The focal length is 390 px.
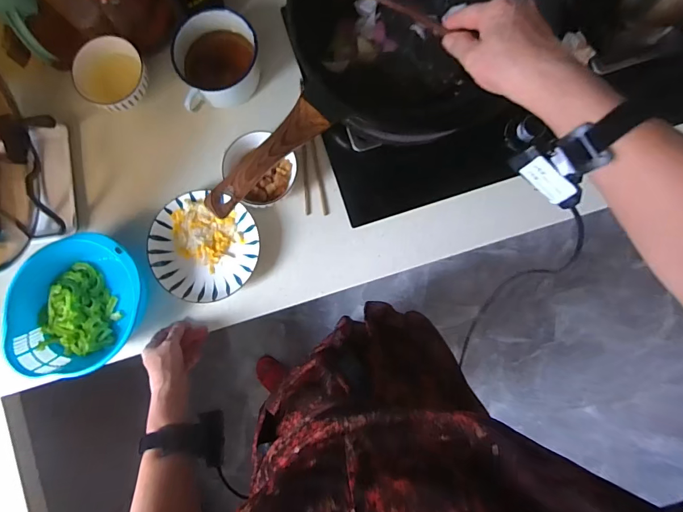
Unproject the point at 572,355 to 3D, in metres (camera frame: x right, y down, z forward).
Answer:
(0.836, 0.363, 1.546)

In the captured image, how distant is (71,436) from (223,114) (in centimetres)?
68.8

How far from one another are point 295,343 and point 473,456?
125.2 cm

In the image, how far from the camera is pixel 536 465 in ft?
0.878

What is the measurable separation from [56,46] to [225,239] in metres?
0.437

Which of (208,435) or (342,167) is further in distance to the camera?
(342,167)

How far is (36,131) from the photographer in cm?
64.2

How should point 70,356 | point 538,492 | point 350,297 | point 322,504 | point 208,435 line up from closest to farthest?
point 538,492 → point 322,504 → point 208,435 → point 70,356 → point 350,297

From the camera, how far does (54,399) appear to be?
694 millimetres

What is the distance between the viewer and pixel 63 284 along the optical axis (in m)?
0.609

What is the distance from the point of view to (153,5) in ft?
1.910

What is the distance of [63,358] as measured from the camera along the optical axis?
605mm

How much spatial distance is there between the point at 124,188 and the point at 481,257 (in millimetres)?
1207

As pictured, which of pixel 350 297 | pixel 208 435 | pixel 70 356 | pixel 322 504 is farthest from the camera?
pixel 350 297

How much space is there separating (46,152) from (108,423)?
55.8 centimetres

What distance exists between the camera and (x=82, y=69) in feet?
1.956

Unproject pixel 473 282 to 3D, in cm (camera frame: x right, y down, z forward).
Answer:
(47.3, 9.6, 150.0)

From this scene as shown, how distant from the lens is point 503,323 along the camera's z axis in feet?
4.948

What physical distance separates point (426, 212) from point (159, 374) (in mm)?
495

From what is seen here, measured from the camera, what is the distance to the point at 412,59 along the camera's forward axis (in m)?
0.618

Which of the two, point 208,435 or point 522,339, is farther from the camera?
point 522,339

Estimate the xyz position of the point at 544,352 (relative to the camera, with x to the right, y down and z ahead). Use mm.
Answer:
(728, 351, 1518)

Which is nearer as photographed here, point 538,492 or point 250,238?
point 538,492
